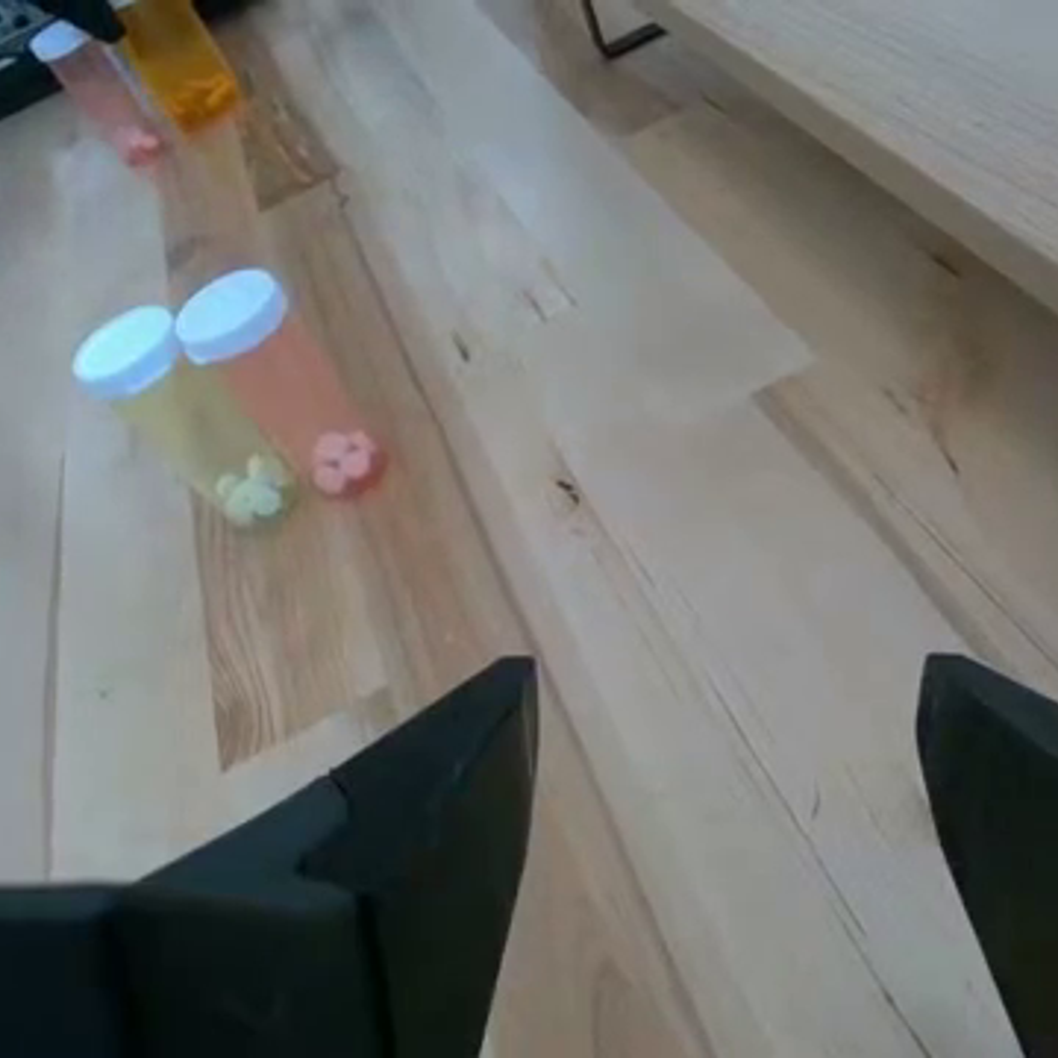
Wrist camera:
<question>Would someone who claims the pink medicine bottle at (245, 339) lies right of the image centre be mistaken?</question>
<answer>yes</answer>
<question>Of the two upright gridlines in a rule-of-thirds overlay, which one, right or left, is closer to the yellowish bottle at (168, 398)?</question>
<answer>left</answer>
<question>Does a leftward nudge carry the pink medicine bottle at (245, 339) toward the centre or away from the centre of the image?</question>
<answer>away from the centre</answer>
